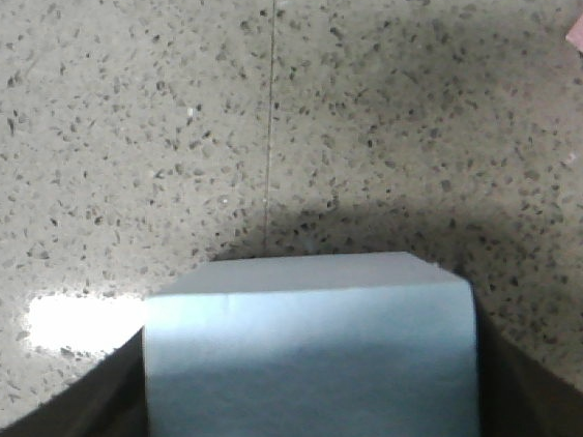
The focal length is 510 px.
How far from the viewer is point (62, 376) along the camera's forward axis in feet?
0.502

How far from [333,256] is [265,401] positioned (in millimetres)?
66

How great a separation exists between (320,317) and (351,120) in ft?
0.258

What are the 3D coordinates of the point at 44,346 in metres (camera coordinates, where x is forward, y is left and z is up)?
(0.153, 0.072, -0.037)

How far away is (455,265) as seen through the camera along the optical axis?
150mm

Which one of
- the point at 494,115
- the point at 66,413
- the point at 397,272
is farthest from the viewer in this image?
the point at 494,115

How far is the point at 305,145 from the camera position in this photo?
15.1 cm

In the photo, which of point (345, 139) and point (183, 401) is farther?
point (345, 139)

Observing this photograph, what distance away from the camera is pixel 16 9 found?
152 millimetres

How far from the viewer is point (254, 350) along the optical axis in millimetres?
87

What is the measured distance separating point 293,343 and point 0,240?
0.358 ft

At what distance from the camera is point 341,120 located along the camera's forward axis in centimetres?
15.0

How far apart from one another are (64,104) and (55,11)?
27 mm

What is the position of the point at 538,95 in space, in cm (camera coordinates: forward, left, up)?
(14.9, -7.3, 3.6)

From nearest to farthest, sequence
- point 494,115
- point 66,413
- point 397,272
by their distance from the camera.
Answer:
point 66,413, point 397,272, point 494,115

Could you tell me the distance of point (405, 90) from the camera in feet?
0.491

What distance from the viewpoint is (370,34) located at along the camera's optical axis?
5.89 inches

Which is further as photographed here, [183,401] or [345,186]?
[345,186]

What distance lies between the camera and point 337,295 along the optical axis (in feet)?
0.287

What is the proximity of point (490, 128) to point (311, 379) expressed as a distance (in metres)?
0.099

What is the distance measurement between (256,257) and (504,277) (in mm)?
73

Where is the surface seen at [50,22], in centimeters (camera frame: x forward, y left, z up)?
(15.2, 7.1, 5.8)

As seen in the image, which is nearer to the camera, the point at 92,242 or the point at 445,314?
the point at 445,314
